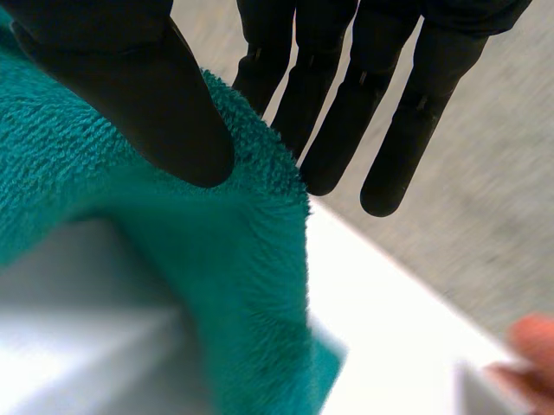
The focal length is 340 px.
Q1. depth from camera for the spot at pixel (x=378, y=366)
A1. 318 mm

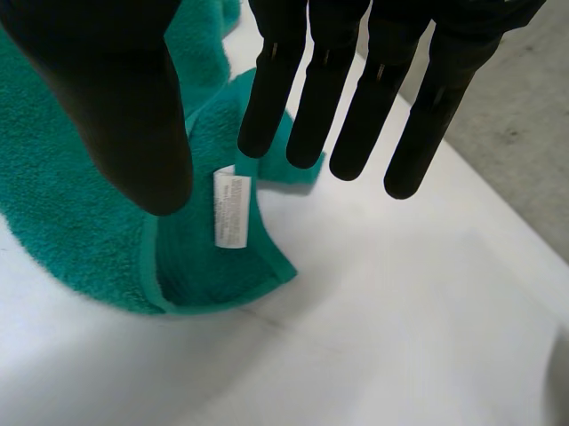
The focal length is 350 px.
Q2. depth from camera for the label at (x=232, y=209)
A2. 218 mm

